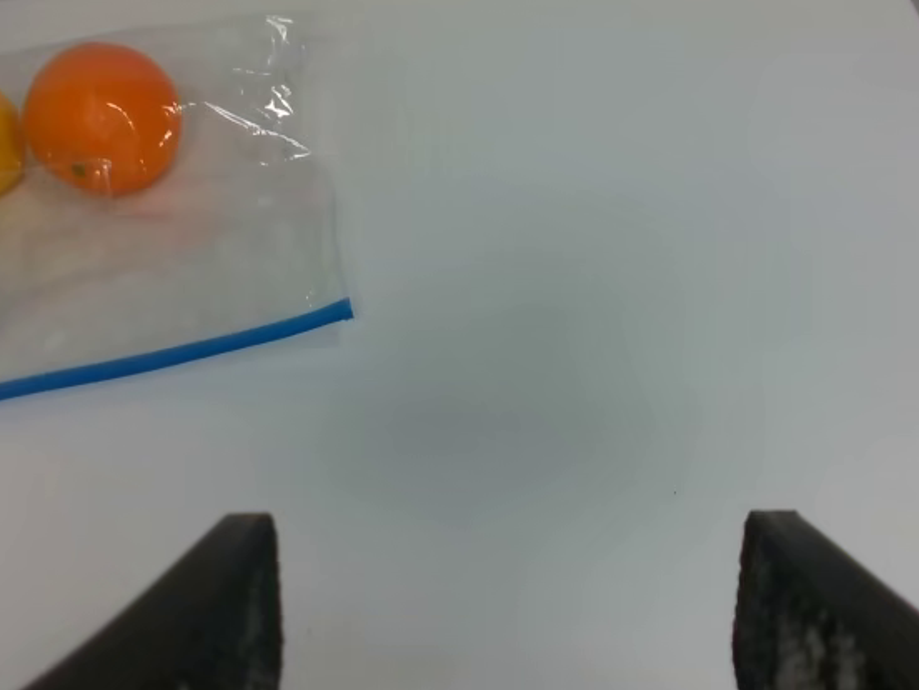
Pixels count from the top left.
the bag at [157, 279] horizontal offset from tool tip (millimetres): left: 145
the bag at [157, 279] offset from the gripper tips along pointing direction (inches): 14.4
